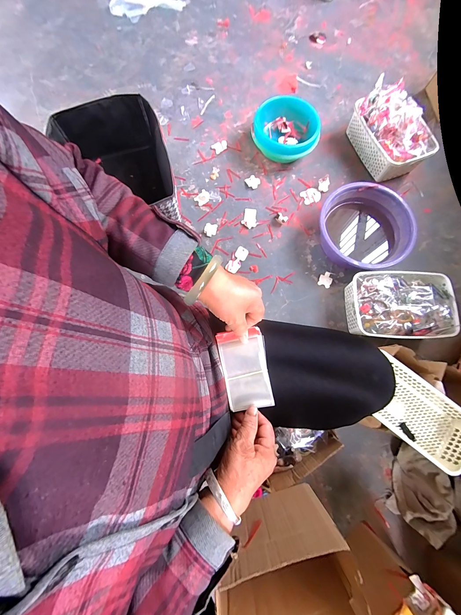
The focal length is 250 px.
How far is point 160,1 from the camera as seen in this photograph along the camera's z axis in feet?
3.683

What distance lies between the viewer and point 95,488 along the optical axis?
5.47 inches

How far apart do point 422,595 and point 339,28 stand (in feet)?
6.321

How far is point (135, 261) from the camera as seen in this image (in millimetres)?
292

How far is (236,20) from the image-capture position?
3.641 ft

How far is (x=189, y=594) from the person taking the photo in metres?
0.232

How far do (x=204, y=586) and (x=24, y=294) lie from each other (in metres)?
0.319

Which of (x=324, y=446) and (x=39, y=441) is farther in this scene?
(x=324, y=446)

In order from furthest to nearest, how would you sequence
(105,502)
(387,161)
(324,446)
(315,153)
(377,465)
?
(315,153) → (387,161) → (377,465) → (324,446) → (105,502)

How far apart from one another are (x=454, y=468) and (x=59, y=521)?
27.61 inches

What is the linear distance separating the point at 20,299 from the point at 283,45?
1.523m

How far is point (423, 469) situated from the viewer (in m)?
0.678

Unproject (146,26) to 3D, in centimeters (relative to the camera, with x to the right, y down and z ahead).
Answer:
(-37.0, -123.5, 108.0)

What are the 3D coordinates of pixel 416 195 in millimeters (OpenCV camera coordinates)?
(692, -417, 914)

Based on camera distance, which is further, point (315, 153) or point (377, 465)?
point (315, 153)

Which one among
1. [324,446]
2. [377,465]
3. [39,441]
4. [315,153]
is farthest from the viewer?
[315,153]

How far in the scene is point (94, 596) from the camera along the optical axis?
15.3 cm

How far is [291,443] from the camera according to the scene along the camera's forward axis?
57.9 centimetres

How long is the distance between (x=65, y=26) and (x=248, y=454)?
71.80 inches

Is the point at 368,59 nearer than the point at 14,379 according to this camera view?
No

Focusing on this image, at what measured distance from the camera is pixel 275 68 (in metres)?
1.046

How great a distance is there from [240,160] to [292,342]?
2.704ft

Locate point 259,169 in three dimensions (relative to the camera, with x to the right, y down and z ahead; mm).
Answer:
(110, -518, 923)
